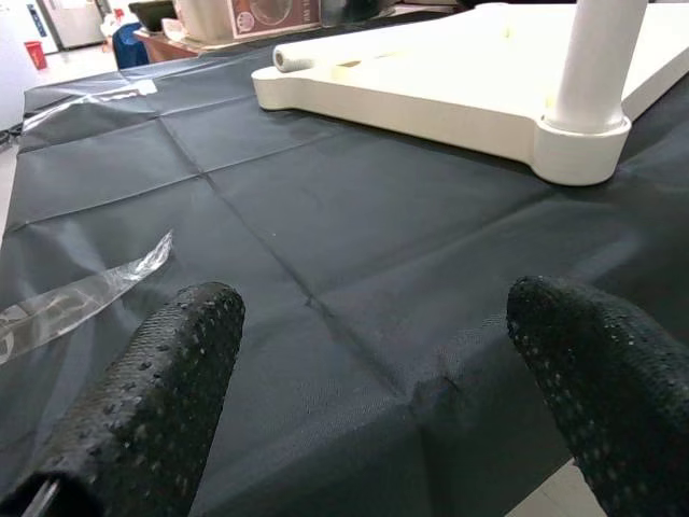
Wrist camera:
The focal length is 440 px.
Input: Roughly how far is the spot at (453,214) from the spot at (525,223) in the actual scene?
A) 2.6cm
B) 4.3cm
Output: B
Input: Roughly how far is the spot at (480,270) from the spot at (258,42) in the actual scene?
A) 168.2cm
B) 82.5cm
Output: B
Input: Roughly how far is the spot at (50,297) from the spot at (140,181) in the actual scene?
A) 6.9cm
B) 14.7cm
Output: B
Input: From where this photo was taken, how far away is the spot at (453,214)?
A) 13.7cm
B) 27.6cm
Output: B
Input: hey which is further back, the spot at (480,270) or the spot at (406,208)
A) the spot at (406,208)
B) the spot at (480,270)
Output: A
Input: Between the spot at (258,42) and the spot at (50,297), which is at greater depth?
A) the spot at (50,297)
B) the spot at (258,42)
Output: B
